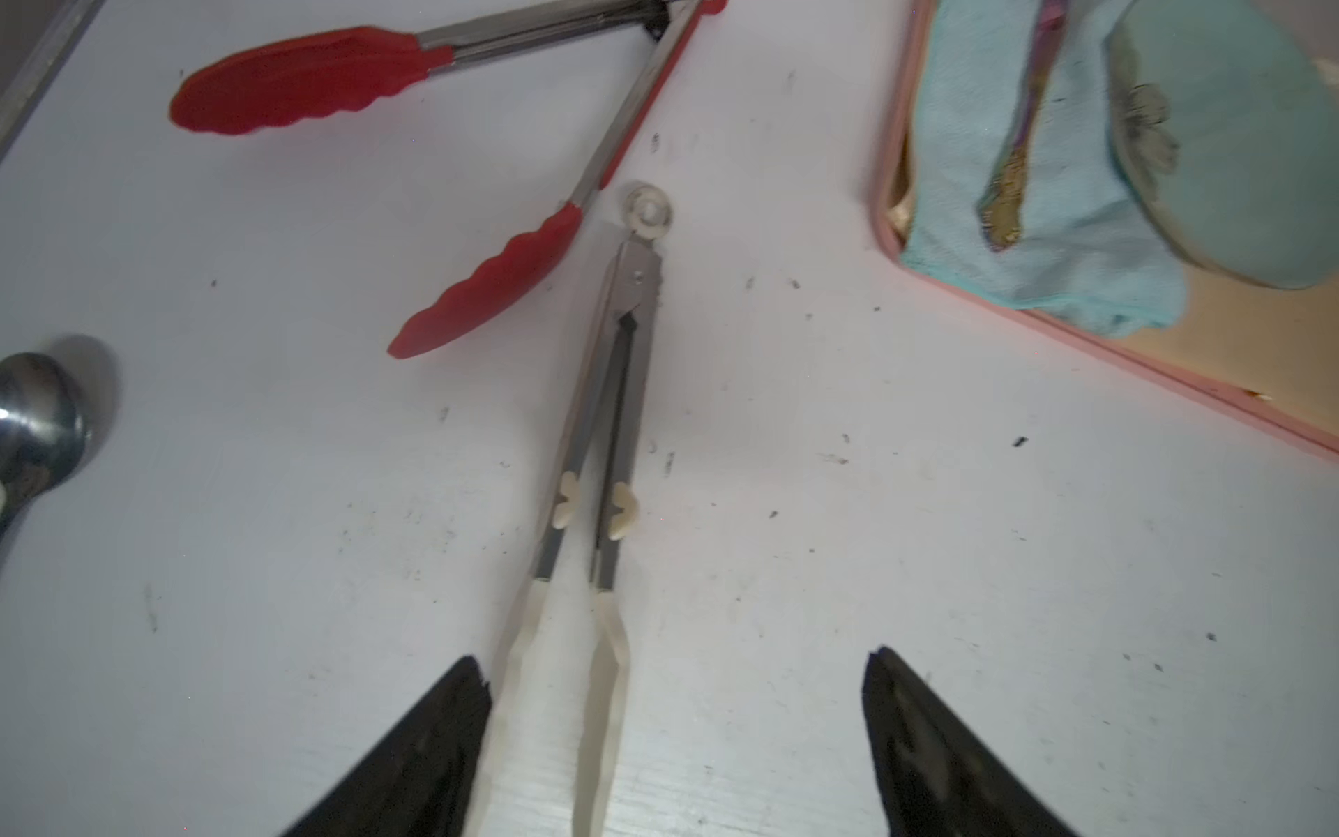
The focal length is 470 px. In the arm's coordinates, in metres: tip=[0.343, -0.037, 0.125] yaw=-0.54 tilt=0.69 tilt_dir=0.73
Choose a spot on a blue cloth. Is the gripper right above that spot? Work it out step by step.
Blue cloth: pixel (1095, 268)
Where the gripper would land: (612, 595)
Gap right in the picture ≈ 0.242 m
Gap up in the picture ≈ 0.141 m
Picture right, in the arm's axes = (cos(yaw), sin(yaw)) = (cos(-0.54), sin(-0.54)) = (0.858, -0.514)
Picture up, in the arm's axes = (-sin(yaw), cos(yaw)) = (0.514, 0.858)
Move = gap right × picture right + gap up × picture up = 0.242 × (0.858, -0.514) + 0.141 × (0.514, 0.858) = (0.280, -0.003) m
New position = tip + move = (0.343, -0.037) + (0.280, -0.003) = (0.623, -0.040) m
Distance to move = √(0.280² + (-0.003)²) = 0.280 m
Lined up (within 0.02 m)? 0.280 ≥ 0.02, so no
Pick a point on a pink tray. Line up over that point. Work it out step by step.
Pink tray: pixel (1192, 385)
Where the gripper would land: (612, 595)
Gap right in the picture ≈ 0.346 m
Gap up in the picture ≈ 0.096 m
Picture right, in the arm's axes = (cos(yaw), sin(yaw)) = (cos(-0.54), sin(-0.54)) = (0.858, -0.514)
Picture up, in the arm's axes = (-sin(yaw), cos(yaw)) = (0.514, 0.858)
Move = gap right × picture right + gap up × picture up = 0.346 × (0.858, -0.514) + 0.096 × (0.514, 0.858) = (0.346, -0.095) m
New position = tip + move = (0.343, -0.037) + (0.346, -0.095) = (0.689, -0.132) m
Distance to move = √(0.346² + (-0.095)²) = 0.359 m
Lined up to begin with (within 0.02 m)? 0.359 ≥ 0.02, so no
